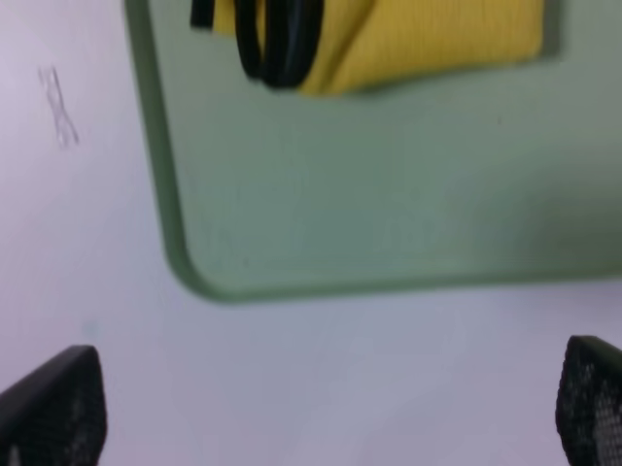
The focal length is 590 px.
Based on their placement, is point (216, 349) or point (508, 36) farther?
point (216, 349)

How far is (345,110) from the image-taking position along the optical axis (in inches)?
12.04

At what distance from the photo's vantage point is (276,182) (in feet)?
1.033

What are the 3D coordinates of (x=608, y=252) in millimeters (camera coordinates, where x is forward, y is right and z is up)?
(331, 164, -11)

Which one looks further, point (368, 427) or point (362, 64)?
point (368, 427)

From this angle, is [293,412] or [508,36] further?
[293,412]

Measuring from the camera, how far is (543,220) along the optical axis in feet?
1.066

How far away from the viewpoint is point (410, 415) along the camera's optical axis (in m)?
0.354

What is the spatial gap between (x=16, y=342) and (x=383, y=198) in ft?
0.721

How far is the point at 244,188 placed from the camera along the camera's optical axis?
316mm

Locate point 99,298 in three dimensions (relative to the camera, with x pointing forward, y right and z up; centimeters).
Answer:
(33.0, -11.8, -3.6)

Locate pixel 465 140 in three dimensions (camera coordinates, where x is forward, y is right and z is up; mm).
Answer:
(312, 80, 49)

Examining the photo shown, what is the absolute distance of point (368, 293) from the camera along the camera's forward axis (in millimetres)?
334

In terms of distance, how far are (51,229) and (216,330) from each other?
0.104 m

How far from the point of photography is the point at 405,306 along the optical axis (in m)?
0.336

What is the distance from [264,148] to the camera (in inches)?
12.21

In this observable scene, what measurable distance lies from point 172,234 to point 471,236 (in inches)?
6.42

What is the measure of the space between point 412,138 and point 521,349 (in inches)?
5.51

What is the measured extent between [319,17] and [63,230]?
0.579ft

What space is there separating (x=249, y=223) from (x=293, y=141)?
0.167 ft

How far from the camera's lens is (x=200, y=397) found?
347 mm
